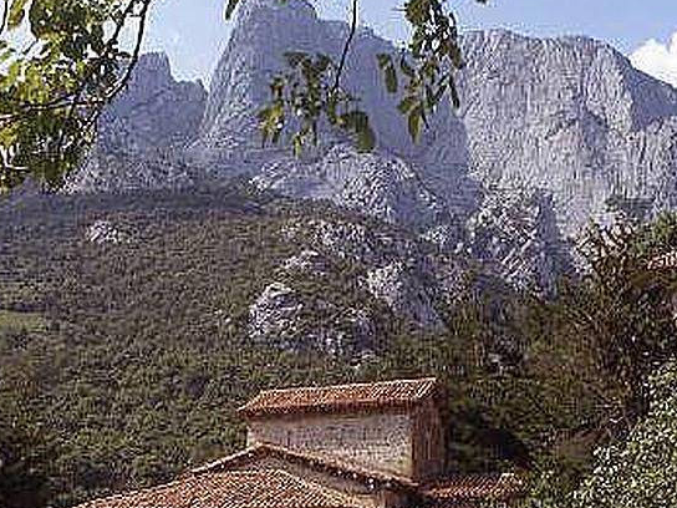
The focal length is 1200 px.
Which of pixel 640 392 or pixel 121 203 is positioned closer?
pixel 640 392

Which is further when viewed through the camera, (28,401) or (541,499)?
(28,401)

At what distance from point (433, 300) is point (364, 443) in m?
35.8

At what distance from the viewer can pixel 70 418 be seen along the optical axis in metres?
41.8

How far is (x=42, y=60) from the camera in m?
2.85

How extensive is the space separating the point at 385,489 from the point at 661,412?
10106 mm

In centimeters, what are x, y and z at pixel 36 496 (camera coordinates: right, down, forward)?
(-427, 343, 1715)

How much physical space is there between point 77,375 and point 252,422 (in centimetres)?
2398

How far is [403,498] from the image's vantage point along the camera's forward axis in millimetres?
22266

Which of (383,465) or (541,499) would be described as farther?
(383,465)

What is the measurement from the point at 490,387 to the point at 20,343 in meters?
31.7

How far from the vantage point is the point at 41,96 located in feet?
9.29

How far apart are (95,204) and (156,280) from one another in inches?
423

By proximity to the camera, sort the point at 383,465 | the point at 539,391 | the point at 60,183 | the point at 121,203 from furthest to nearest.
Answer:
the point at 121,203 > the point at 383,465 > the point at 539,391 > the point at 60,183

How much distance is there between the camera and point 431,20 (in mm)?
2707

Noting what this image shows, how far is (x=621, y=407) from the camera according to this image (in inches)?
681

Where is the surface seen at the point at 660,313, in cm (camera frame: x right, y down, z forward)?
(487, 90, 1811)

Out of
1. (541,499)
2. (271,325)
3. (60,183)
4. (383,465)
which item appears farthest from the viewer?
(271,325)

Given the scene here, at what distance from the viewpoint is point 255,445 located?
79.1 ft

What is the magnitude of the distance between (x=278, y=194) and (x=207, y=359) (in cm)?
3185

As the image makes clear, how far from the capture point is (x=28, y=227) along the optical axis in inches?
2528

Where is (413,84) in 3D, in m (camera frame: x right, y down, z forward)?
(0.17, -0.39, 2.76)

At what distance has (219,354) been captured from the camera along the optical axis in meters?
49.7
